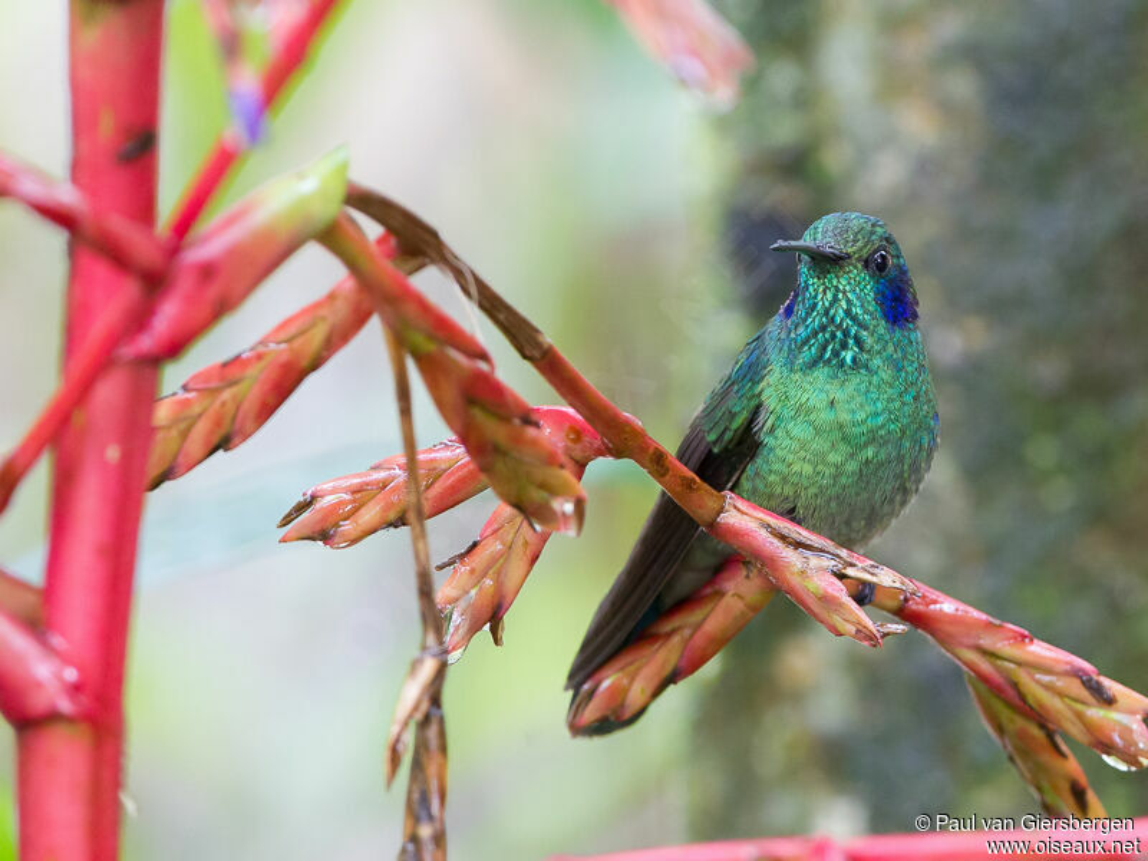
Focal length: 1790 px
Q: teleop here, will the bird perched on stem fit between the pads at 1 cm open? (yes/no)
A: no
